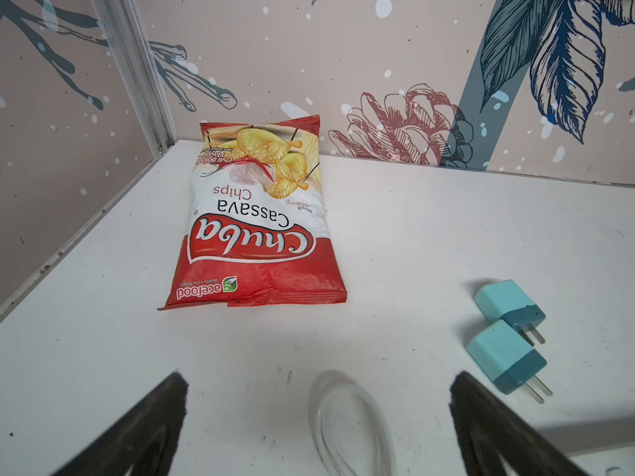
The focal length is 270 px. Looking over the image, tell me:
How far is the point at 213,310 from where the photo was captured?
27.6 centimetres

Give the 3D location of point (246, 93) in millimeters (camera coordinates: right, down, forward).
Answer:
(-129, -245, 480)

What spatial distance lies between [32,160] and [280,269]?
34.8 centimetres

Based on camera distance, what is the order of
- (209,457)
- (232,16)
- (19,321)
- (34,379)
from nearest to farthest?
(209,457), (34,379), (19,321), (232,16)

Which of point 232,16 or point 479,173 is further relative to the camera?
point 479,173

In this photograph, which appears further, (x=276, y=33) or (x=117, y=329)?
(x=276, y=33)

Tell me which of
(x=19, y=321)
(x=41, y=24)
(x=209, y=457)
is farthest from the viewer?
(x=41, y=24)

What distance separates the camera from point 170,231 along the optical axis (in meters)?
0.347

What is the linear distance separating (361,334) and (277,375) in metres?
0.087

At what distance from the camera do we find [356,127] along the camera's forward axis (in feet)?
1.626

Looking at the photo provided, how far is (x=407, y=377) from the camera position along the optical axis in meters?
0.241

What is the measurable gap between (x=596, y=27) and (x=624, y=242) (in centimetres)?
28.4

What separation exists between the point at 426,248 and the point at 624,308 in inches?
8.43

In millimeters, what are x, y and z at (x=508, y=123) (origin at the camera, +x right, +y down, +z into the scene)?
(331, -185, 461)

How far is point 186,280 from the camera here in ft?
0.877

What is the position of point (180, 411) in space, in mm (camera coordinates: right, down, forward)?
(-47, 56, 94)

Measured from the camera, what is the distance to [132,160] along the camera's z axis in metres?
0.491

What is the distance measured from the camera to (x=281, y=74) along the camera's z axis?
0.454 meters

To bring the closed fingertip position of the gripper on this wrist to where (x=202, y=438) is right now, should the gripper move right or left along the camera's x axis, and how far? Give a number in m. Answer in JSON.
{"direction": "left", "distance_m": 0.086}

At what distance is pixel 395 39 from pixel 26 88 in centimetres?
49.2

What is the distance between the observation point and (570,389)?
0.240m

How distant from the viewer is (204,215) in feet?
0.934

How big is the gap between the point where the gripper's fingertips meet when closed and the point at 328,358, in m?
0.163

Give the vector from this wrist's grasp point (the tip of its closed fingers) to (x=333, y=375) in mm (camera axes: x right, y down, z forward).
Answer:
(16, 65, 145)

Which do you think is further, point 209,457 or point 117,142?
point 117,142

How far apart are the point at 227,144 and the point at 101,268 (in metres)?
0.197

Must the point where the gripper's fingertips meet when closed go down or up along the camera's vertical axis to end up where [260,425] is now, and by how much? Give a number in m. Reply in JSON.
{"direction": "down", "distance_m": 0.089}
